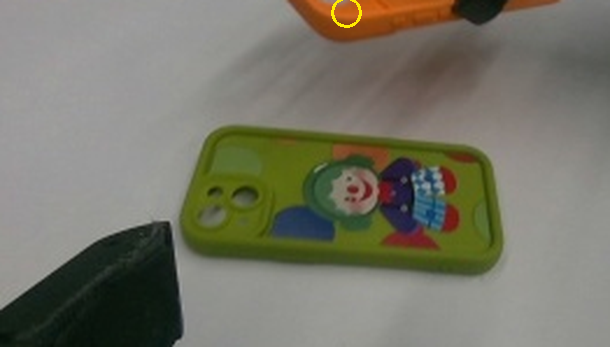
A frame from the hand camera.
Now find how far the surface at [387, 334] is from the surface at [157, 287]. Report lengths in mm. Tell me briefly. Around 150 mm.
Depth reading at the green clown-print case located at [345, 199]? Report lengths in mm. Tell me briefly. It's about 246 mm away.
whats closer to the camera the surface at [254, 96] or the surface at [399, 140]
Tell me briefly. The surface at [399, 140] is closest.
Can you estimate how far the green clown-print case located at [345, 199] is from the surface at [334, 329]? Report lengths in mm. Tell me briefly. Straight line: 64 mm.
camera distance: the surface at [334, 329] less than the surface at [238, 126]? Yes.
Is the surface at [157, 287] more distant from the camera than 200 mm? No.
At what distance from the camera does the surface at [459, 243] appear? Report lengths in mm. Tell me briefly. Approximately 227 mm.
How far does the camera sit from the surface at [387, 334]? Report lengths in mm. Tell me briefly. 210 mm, roughly.
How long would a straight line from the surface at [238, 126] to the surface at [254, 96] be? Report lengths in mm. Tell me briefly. Roughly 43 mm in a straight line.
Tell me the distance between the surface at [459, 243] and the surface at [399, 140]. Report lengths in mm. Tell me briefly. Close to 69 mm.
